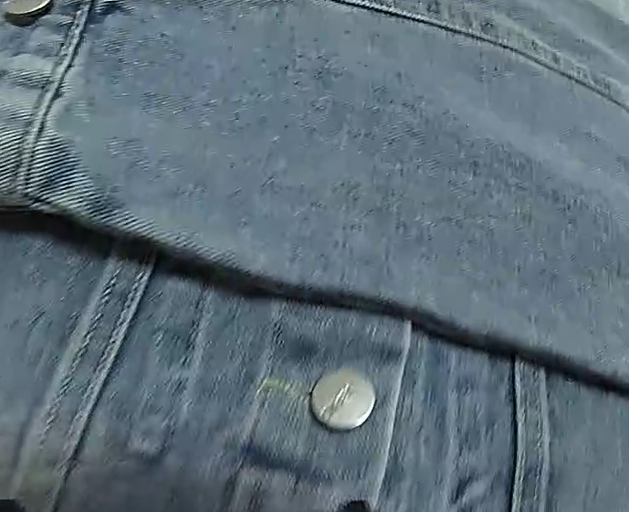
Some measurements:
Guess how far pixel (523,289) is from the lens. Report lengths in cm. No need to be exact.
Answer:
17
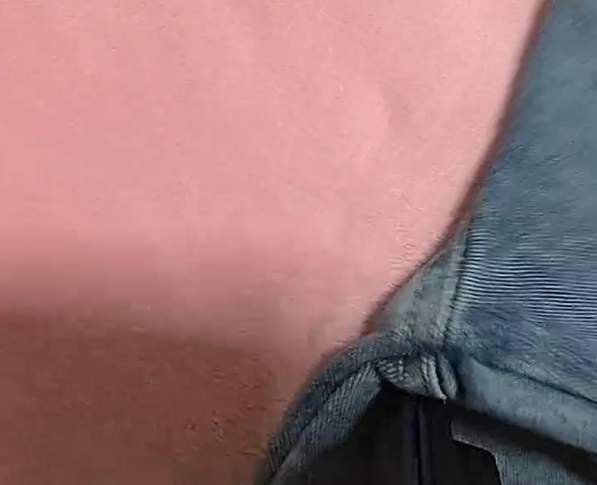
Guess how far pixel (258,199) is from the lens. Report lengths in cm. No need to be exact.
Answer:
14
